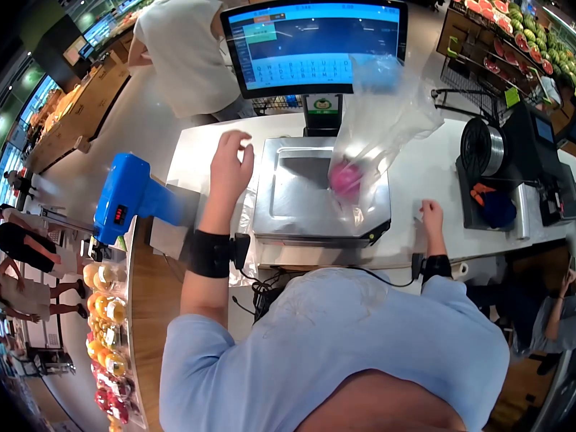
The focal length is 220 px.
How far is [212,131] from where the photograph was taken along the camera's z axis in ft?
2.977

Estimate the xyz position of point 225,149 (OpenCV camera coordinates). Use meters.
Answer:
(-0.109, -0.115, 0.365)

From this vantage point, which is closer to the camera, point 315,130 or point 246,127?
point 315,130

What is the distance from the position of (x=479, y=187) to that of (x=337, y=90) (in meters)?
0.576

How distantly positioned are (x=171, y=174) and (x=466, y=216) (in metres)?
1.186

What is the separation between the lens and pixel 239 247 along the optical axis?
1.380ft

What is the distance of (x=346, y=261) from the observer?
65.3cm

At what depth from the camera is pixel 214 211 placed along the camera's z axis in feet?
1.206

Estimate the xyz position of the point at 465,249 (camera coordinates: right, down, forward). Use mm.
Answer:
(630, 125, 598)

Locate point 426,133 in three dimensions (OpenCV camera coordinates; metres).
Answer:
(0.231, -0.137, 0.301)

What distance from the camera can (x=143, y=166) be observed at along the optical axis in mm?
502

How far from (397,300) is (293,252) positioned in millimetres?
429

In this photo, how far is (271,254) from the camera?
69.5cm

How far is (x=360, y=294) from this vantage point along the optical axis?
31.9 cm

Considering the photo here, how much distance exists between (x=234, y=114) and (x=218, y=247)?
3.221ft

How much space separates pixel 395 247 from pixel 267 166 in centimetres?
46.6

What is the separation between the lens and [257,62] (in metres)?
0.404

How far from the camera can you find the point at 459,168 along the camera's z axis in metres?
0.644

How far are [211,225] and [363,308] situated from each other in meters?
0.279
